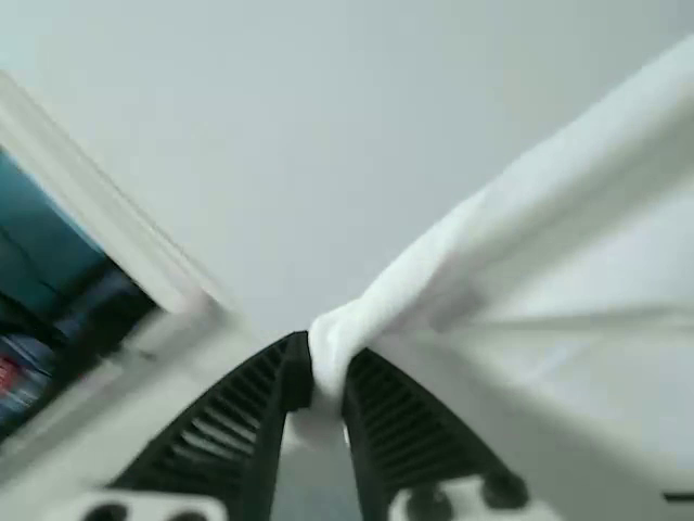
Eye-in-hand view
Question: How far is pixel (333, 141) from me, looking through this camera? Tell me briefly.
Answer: It's about 524 mm away.

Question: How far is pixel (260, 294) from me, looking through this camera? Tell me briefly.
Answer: It's about 625 mm away.

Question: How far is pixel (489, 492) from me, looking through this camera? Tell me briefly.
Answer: It's about 75 mm away.

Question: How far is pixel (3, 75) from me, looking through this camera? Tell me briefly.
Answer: It's about 518 mm away.

